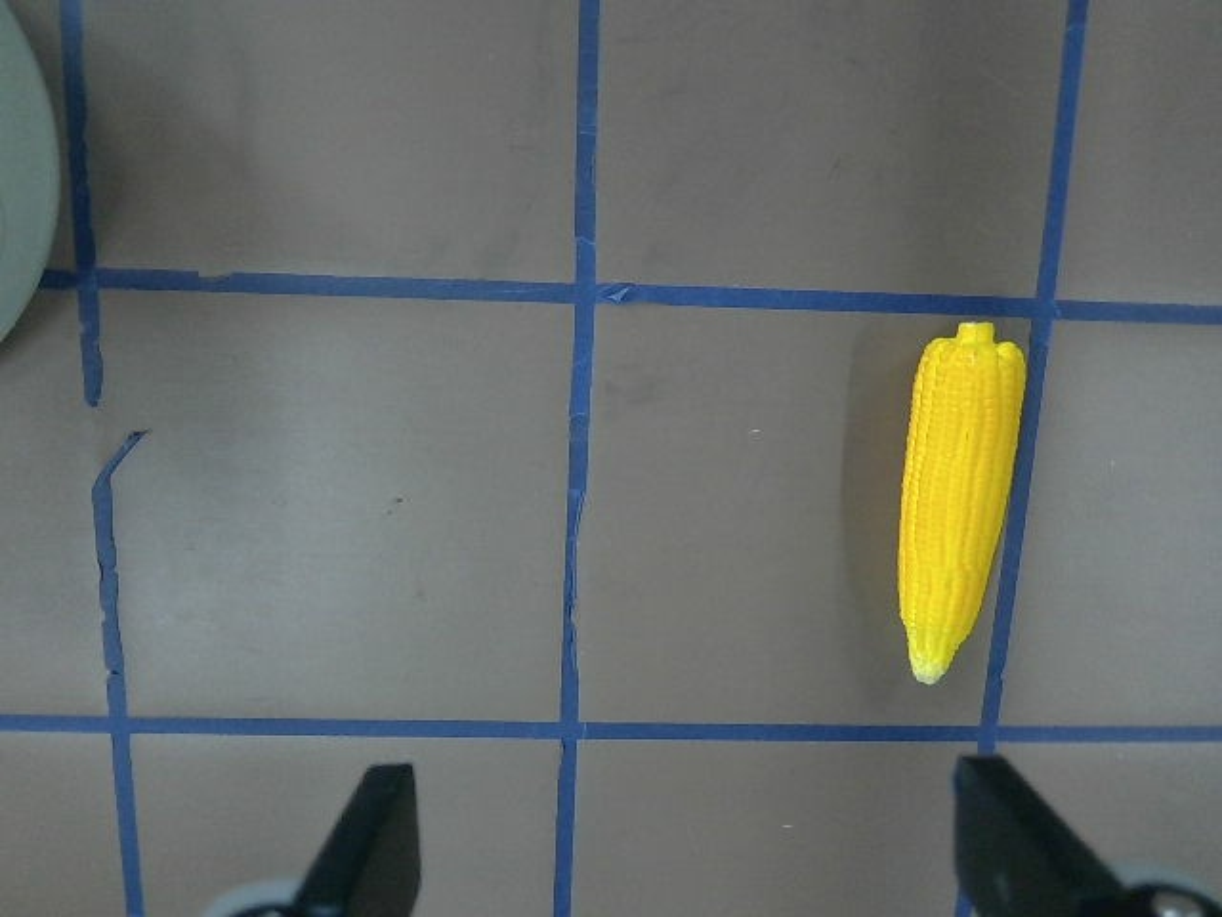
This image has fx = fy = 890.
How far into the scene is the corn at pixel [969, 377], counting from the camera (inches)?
16.3 in.
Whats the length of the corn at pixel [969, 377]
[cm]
18.7 cm.
